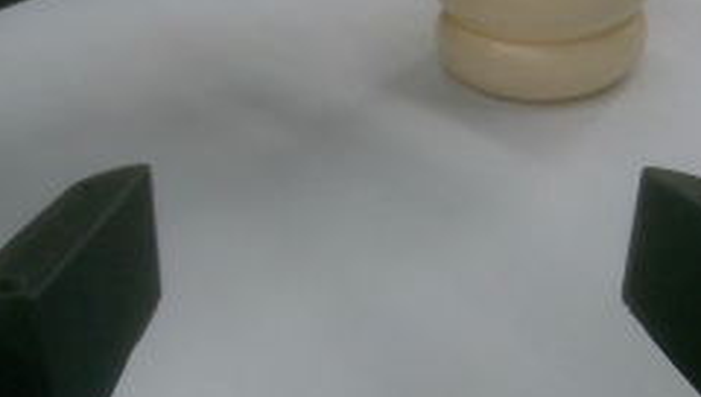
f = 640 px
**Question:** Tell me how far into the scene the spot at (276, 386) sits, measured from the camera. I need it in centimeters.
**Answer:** Somewhere near 21.0 cm.

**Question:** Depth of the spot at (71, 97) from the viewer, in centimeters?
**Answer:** The spot at (71, 97) sits about 36.6 cm away.

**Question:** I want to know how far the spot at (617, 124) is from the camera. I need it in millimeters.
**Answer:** Approximately 289 mm.

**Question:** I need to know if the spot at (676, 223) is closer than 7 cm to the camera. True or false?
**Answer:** false

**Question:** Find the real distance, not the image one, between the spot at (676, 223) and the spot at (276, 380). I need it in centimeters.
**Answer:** I'd say 14.8 cm.

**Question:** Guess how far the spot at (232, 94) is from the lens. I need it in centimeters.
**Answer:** It's roughly 34.7 cm from the lens.

